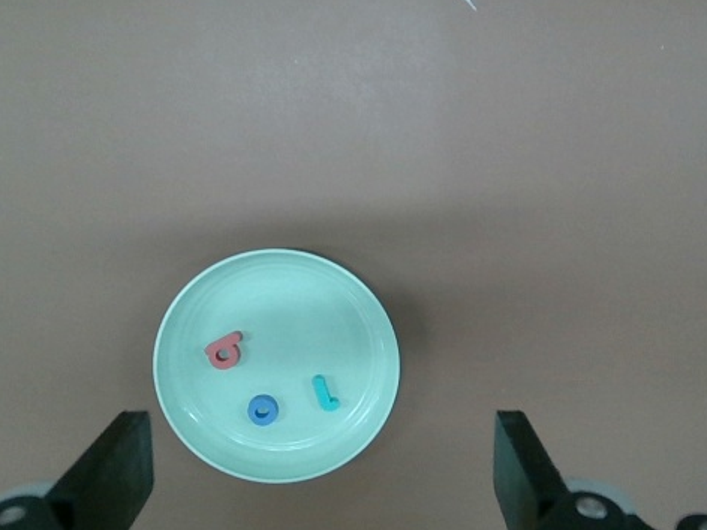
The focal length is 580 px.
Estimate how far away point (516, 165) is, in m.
0.484
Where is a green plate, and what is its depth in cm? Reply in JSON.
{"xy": [307, 321], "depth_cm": 48.6}
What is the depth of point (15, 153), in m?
0.465
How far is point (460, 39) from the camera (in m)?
0.470
